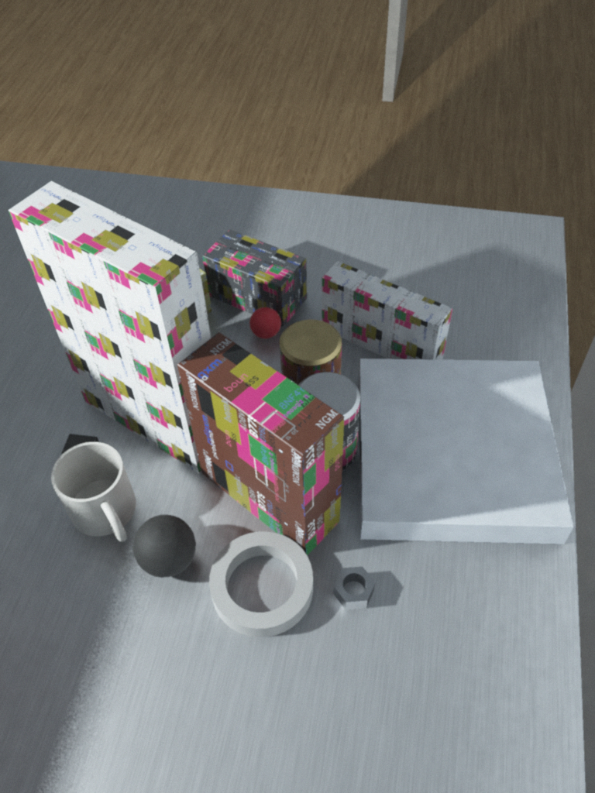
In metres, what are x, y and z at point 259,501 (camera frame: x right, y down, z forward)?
(-0.041, 0.115, 0.823)

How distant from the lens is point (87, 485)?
890mm

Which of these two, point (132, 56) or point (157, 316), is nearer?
point (157, 316)

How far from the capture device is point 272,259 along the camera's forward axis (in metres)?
1.022

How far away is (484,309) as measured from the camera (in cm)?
106.2

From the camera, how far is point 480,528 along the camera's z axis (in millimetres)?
812

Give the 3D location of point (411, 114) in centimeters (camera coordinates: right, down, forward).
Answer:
(43.0, -106.2, 281.5)

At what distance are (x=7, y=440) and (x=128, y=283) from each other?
365 mm

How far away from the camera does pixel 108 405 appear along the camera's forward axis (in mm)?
931

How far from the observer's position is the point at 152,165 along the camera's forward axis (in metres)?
2.651

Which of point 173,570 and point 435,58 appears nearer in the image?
point 173,570

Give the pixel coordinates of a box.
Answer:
(265,440)

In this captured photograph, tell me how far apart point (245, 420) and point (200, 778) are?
0.335 meters

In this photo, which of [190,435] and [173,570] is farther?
[190,435]

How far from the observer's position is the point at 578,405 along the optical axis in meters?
1.434

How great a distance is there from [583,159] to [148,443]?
224.1 cm

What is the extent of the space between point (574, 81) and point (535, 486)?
261.7 cm

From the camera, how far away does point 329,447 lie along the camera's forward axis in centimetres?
71.2
